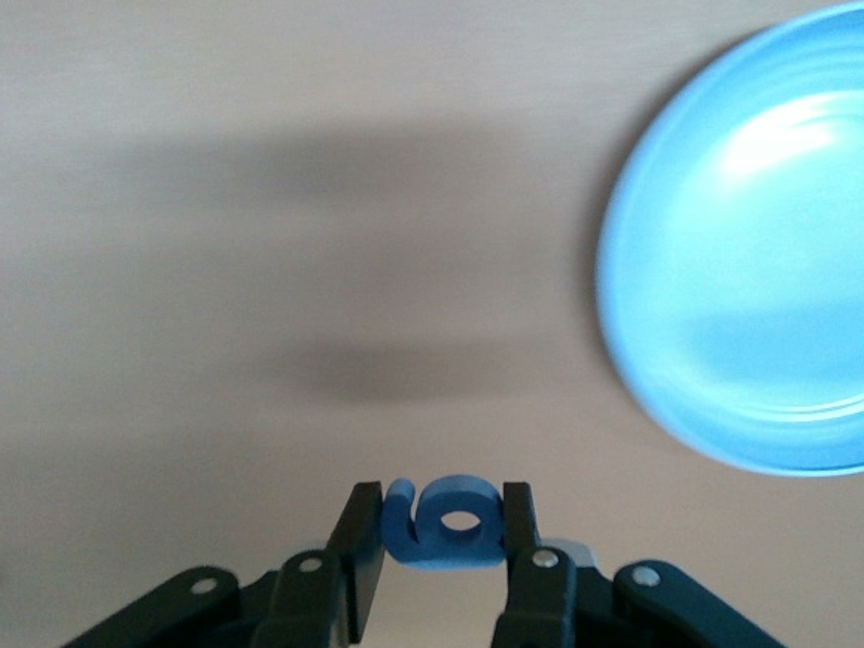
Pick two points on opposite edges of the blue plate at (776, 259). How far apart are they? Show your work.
Real size: about 18.8 cm
Edges: (775, 29), (775, 472)
Size in the image = 472 - 29 = 443 px
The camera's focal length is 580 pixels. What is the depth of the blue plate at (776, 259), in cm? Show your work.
Distance from the camera = focal length * real size / size in the image = 580 * 18.8 / 443 = 24.6 cm
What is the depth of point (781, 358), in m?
0.266
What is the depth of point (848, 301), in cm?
25.7
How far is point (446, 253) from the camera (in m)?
0.263
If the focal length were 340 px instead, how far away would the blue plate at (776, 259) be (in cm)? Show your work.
Distance from the camera = focal length * real size / size in the image = 340 * 18.8 / 443 = 14.4 cm
